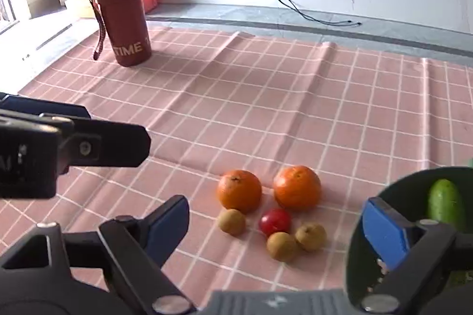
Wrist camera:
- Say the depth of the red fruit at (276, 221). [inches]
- roughly 12 inches
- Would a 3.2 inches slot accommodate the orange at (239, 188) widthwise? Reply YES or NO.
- YES
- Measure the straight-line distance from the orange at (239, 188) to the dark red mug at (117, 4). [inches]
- roughly 15 inches
